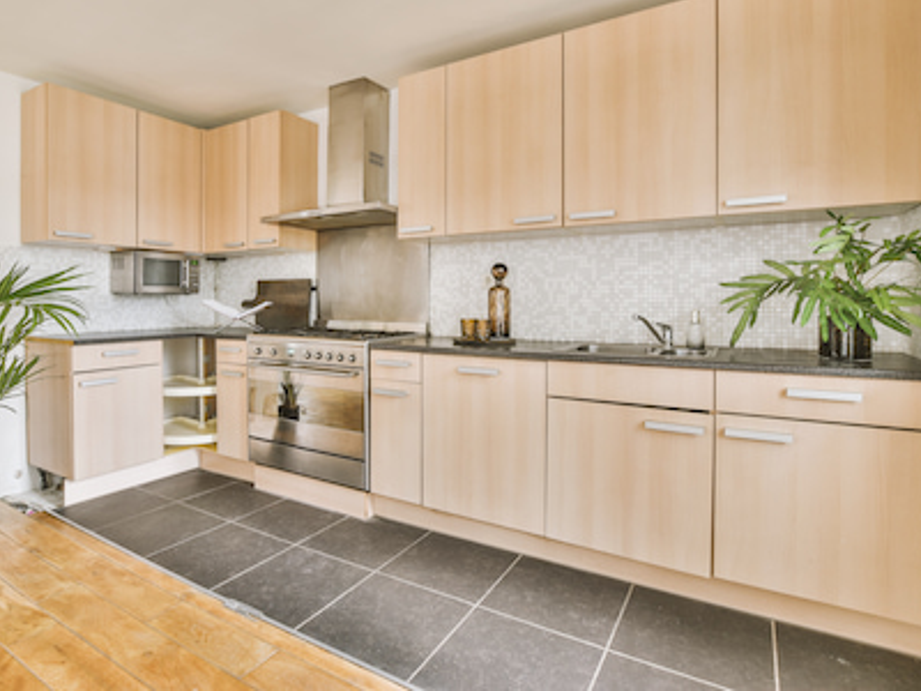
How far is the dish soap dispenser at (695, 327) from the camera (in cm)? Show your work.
Edges: (695, 309), (695, 349)
Real span ≈ 17.9 cm
Span in pixels = 349 − 309 = 40 px
Focal length ≈ 520 px
Distance = focal length × real span / span in pixels = 520 × 17.9 / 40 = 232.7 cm
